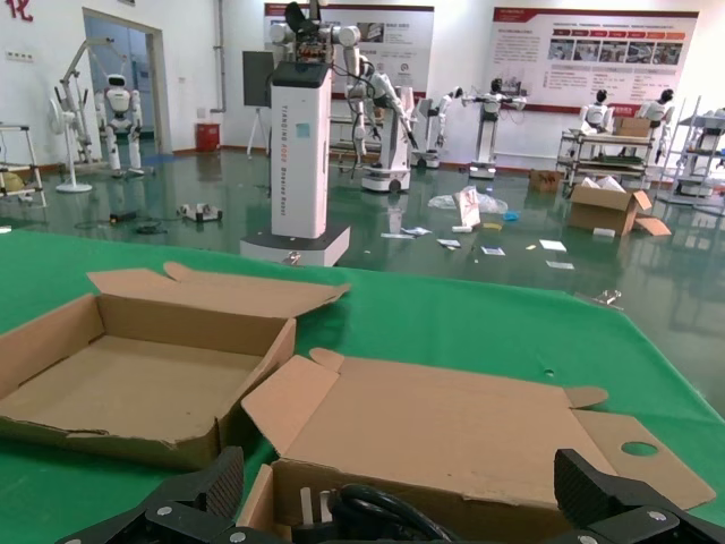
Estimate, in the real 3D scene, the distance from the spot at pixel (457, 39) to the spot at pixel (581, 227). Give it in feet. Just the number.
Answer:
12.3
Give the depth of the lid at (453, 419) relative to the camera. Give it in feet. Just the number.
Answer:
1.2
